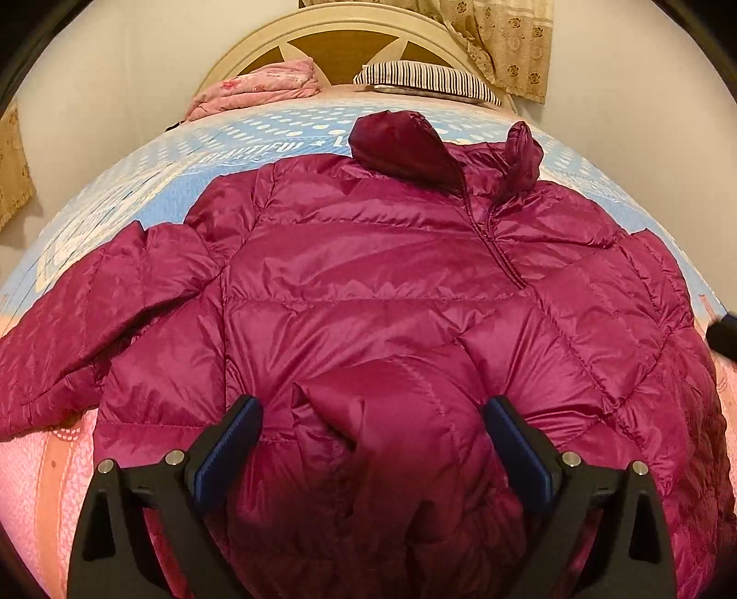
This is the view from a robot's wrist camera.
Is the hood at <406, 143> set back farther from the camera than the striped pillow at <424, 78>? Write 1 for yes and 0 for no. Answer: 0
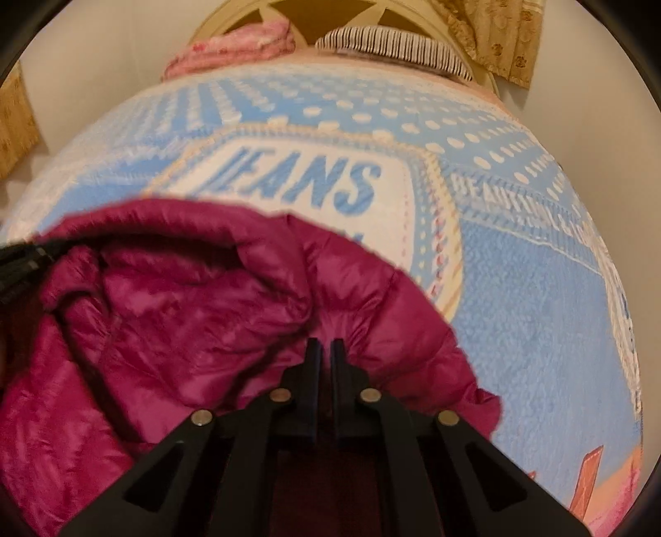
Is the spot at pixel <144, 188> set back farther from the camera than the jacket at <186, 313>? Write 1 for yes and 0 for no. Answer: 1
